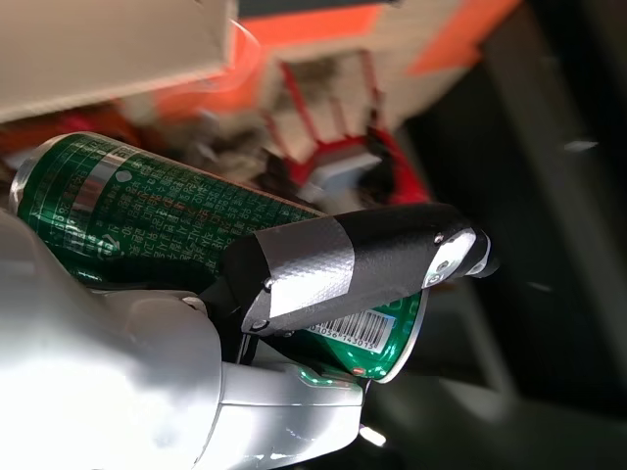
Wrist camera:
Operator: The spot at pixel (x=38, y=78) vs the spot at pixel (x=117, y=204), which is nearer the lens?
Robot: The spot at pixel (x=117, y=204).
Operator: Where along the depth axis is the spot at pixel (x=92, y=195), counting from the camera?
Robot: 113 millimetres.
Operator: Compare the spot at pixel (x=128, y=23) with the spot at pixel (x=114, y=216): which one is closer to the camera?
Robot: The spot at pixel (x=114, y=216).
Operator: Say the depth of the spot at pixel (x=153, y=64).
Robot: 309 millimetres.
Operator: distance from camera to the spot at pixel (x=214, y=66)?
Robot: 327 millimetres.
